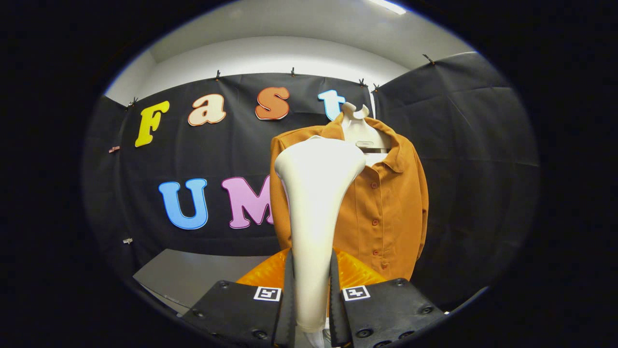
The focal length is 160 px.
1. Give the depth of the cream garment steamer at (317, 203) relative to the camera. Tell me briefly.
Estimated at 121 millimetres.
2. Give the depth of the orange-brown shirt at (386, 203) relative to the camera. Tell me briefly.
Estimated at 368 millimetres.
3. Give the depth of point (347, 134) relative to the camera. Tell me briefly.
Estimated at 370 millimetres.
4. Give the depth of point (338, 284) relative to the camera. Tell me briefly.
Estimated at 76 millimetres.
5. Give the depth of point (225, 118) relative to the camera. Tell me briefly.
Estimated at 758 millimetres.
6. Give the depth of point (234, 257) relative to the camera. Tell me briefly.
Estimated at 443 millimetres.
